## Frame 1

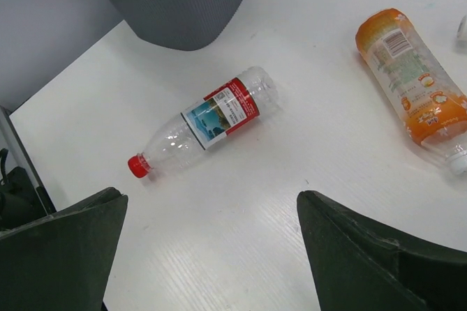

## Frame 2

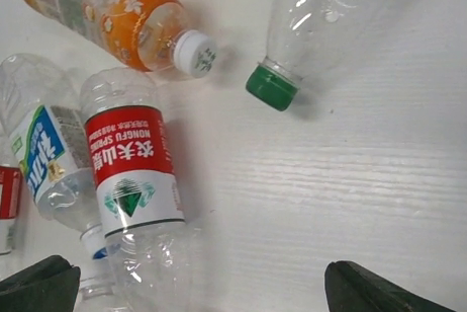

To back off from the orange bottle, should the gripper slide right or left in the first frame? Left.
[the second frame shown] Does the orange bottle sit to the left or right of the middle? Left.
